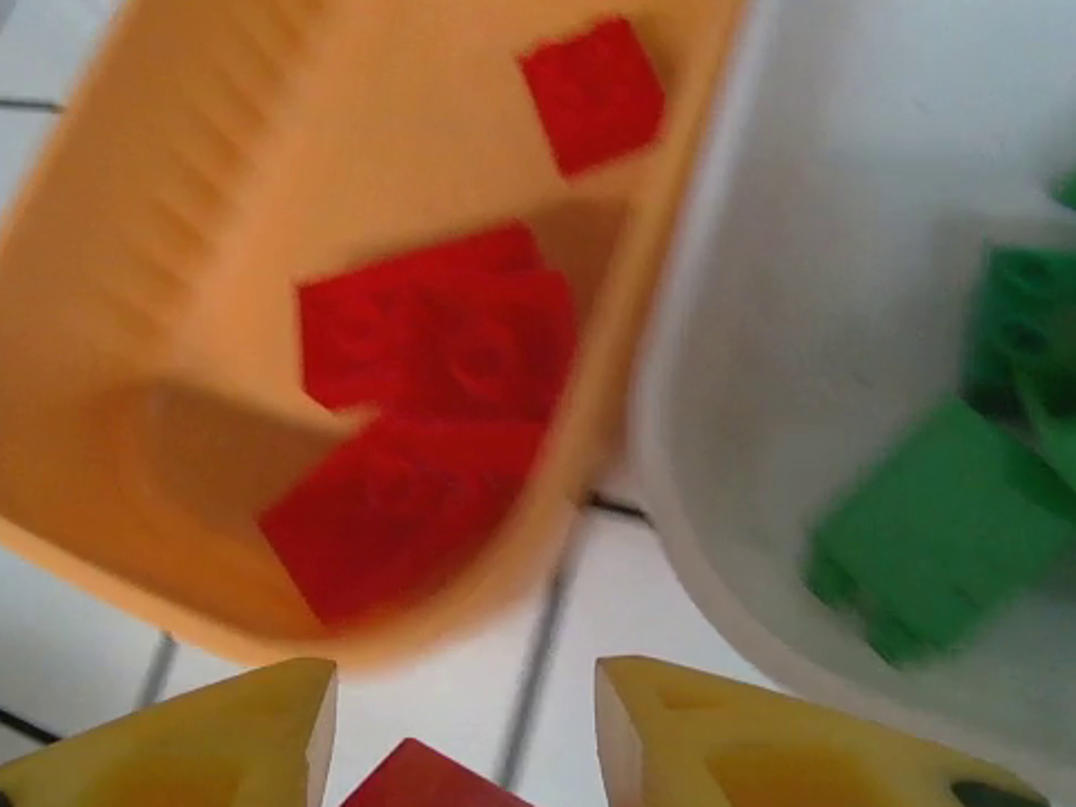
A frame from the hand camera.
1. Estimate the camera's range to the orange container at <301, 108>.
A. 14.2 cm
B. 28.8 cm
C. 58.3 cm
B
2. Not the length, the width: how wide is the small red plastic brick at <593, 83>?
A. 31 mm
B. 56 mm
A
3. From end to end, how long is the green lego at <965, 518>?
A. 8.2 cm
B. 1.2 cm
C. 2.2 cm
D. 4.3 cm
D
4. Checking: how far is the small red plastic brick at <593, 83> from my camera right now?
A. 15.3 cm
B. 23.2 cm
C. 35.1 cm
B
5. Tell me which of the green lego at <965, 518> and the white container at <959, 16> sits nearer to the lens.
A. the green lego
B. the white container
A
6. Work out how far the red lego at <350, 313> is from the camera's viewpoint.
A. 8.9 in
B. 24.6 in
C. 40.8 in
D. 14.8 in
A
